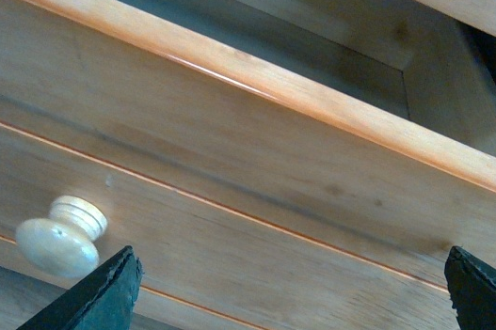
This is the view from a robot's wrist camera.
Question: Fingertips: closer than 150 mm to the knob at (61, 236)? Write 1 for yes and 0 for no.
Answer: 1

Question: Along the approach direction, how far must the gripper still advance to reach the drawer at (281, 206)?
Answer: approximately 0.2 in

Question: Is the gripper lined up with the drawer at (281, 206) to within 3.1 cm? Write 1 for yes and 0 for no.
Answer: 1

